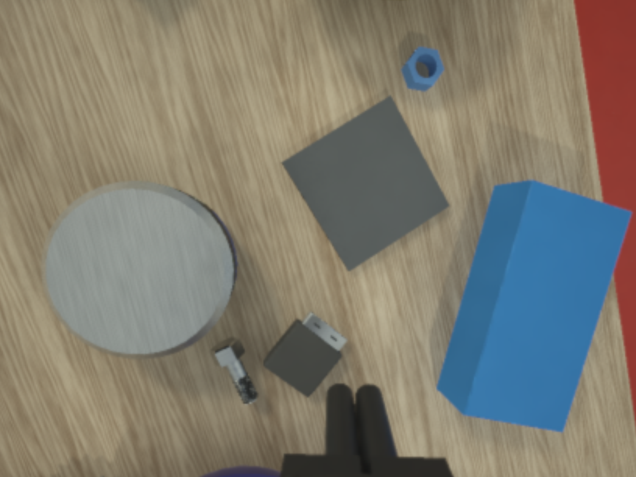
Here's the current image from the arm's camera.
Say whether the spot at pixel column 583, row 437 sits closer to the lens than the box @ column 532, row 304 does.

no

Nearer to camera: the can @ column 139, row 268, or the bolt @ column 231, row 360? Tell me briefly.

The can, I think.

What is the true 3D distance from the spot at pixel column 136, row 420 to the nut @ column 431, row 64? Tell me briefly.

Close to 26.6 cm.

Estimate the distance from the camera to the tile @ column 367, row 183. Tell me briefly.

Close to 21.3 cm.

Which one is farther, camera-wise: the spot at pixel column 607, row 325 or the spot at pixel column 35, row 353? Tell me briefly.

The spot at pixel column 607, row 325.

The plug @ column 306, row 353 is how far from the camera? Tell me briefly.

20.6 cm.

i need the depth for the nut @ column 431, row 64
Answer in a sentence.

Its depth is about 21.5 cm.

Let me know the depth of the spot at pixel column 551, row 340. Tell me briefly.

About 20.2 cm from the camera.

